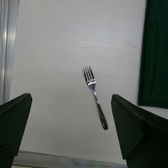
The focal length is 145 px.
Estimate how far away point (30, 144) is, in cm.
37.3
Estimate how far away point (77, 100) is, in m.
0.365
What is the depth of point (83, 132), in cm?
36.5
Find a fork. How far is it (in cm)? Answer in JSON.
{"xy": [91, 83], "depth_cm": 36.1}
